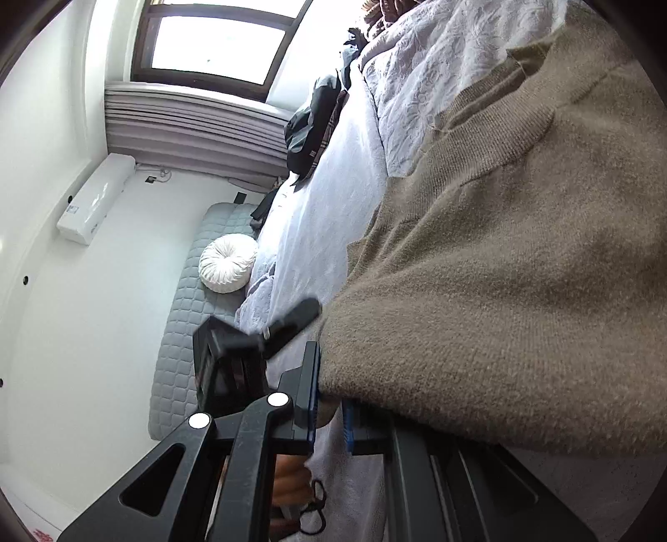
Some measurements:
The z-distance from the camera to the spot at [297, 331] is 16.2 cm.
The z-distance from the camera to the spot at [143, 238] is 156.9 cm.
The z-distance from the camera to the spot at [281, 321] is 16.1 cm.
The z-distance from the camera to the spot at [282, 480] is 15.1 cm.
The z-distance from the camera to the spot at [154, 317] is 140.0 cm.
